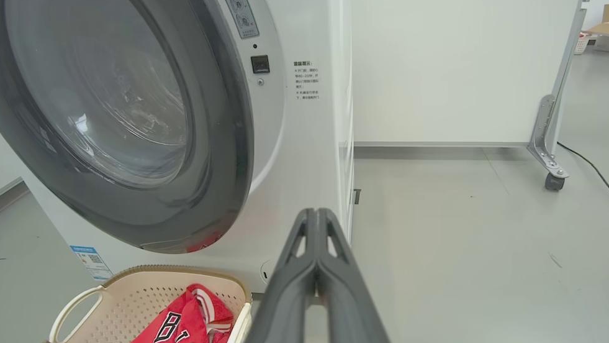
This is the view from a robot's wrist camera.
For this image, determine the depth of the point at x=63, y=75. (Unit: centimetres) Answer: Approximately 45.7 centimetres
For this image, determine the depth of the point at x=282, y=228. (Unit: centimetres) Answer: Approximately 49.0 centimetres
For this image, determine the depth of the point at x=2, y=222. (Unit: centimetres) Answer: Approximately 96.3 centimetres
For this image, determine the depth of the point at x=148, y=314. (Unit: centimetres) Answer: Approximately 54.0 centimetres
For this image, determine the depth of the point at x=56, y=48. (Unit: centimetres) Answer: Approximately 43.7 centimetres
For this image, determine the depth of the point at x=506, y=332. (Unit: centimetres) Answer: Approximately 49.2 centimetres
